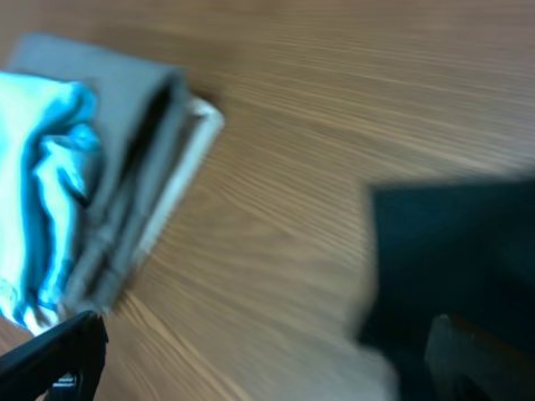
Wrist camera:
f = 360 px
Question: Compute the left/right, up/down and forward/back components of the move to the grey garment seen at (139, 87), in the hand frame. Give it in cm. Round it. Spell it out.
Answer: left: ten centimetres / up: three centimetres / forward: twenty-three centimetres

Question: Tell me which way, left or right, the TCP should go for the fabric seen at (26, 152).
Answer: left

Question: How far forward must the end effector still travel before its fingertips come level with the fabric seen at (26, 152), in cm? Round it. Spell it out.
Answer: twenty centimetres

